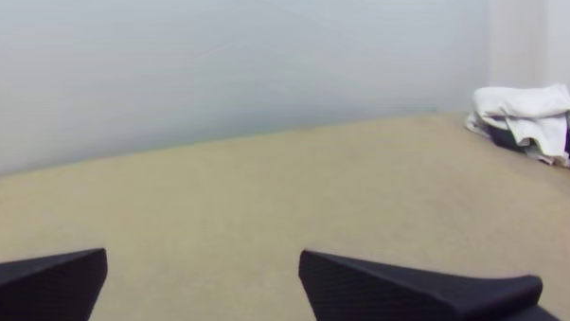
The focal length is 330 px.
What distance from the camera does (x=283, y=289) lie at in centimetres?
24.9

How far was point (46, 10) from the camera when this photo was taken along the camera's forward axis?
372 mm

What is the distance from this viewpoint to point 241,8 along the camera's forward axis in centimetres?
53.7

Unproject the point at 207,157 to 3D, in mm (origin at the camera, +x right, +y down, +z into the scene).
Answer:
(-117, -5, 487)

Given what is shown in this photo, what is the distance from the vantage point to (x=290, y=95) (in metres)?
0.643

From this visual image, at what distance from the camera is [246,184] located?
1.357ft

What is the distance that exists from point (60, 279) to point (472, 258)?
1.132ft

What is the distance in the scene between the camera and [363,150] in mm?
537

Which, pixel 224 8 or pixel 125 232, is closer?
pixel 125 232

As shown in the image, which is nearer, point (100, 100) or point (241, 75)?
point (100, 100)

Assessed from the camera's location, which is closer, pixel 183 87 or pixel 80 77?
pixel 80 77

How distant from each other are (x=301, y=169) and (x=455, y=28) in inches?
30.98

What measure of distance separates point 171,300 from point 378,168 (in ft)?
1.147

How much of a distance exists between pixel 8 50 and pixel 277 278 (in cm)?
51.4

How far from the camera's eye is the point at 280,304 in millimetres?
233

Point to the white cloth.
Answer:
(528, 111)

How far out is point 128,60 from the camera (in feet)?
1.540

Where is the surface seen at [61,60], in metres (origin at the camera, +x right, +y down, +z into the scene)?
(-0.343, -0.168, 0.411)
